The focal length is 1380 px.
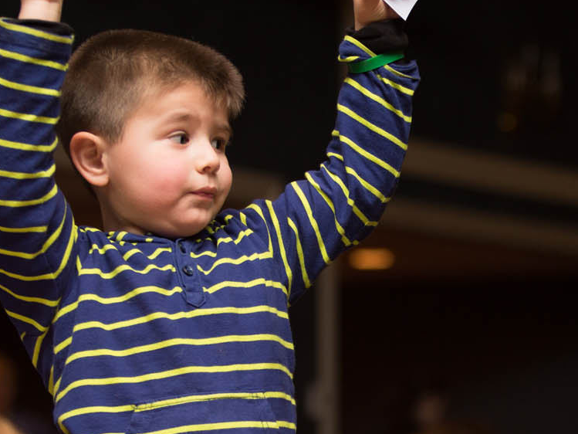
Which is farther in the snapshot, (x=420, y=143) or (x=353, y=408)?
(x=353, y=408)

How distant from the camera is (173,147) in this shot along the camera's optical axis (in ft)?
4.82

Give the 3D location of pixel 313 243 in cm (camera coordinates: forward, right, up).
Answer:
(156, 3, -3)

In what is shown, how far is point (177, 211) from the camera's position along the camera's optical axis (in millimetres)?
1469

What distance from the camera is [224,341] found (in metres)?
1.40

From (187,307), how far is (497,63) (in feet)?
19.4

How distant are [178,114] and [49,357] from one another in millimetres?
288

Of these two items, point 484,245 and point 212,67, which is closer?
point 212,67

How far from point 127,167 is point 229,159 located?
455 cm

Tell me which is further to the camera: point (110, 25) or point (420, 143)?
point (420, 143)

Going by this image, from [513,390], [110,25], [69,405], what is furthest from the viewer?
[513,390]

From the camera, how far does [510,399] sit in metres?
9.68

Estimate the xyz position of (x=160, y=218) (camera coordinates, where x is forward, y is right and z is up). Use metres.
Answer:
(1.48, -0.13, 0.00)

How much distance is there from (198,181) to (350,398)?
384 inches

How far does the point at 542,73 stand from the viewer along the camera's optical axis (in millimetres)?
6793

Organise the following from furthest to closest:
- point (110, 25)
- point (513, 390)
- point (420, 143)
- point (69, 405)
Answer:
1. point (513, 390)
2. point (420, 143)
3. point (110, 25)
4. point (69, 405)

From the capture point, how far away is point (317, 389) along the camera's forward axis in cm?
643

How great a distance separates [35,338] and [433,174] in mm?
5366

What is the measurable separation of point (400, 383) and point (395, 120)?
8178 mm

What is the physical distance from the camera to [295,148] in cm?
626

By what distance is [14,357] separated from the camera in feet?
40.0

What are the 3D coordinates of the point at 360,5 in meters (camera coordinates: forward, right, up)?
(1.66, 0.09, 0.25)

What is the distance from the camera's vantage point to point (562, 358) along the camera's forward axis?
9.31m
